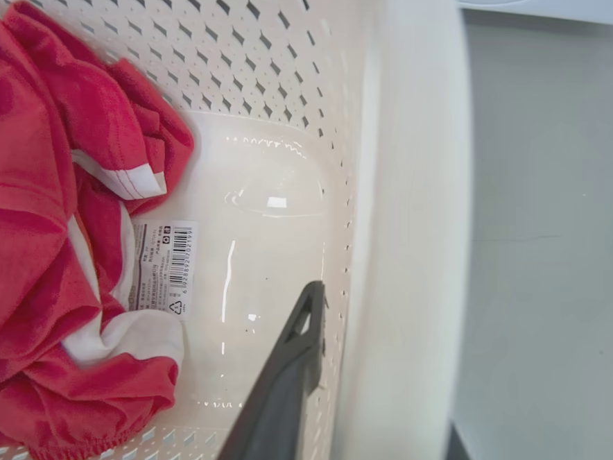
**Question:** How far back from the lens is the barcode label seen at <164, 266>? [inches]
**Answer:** 7.5 in.

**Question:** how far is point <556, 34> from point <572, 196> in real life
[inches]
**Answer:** I'd say 4.1 in.

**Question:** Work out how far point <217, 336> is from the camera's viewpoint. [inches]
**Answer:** Its depth is about 7.3 in.

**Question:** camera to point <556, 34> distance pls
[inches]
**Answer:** Depth: 8.2 in.

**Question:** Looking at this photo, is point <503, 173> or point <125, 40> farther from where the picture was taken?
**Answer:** Point <503, 173> is the farther one.

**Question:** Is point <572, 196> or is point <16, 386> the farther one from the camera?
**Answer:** That's point <572, 196>.

